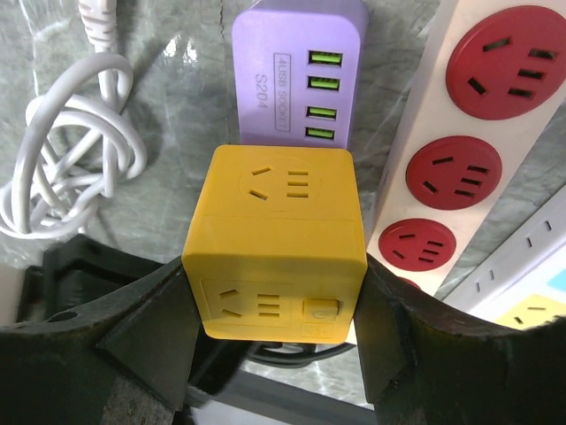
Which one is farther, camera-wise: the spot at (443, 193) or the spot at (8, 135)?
the spot at (8, 135)
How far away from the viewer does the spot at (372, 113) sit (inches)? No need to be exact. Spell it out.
seven inches
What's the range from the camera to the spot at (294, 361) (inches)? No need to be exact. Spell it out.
thirteen inches
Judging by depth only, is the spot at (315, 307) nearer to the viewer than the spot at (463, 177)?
yes
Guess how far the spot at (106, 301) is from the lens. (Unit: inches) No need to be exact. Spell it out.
three inches
